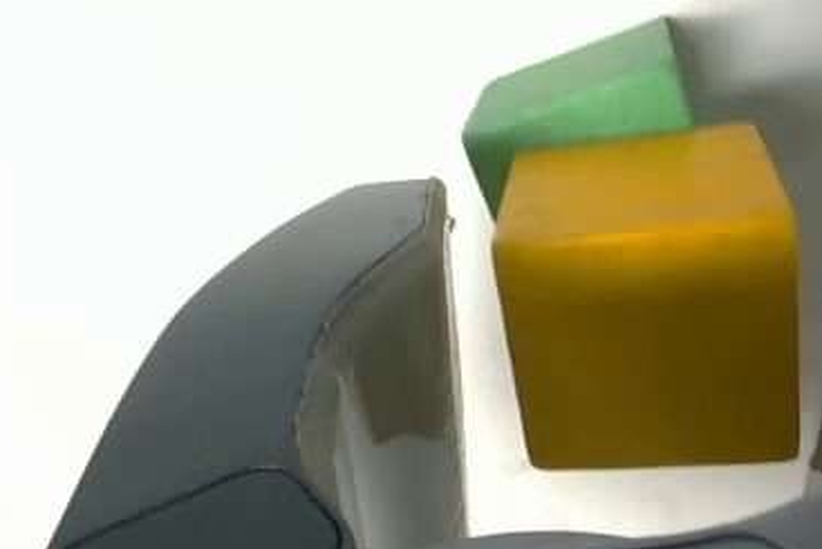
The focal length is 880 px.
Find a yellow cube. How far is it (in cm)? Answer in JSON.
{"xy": [646, 305], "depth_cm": 11.6}
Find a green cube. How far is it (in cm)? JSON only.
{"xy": [585, 113], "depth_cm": 15.1}
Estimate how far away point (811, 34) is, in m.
0.175
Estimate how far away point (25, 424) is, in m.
0.264
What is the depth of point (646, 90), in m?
0.148
